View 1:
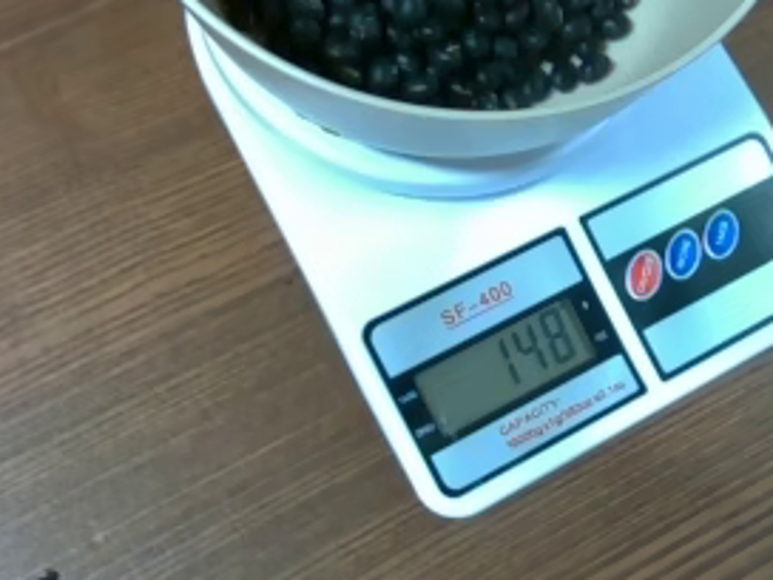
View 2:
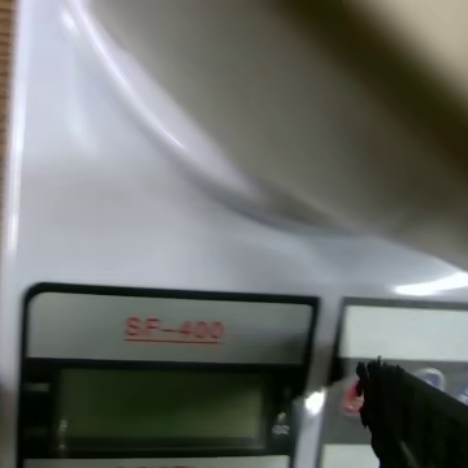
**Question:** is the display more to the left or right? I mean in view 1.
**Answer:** right

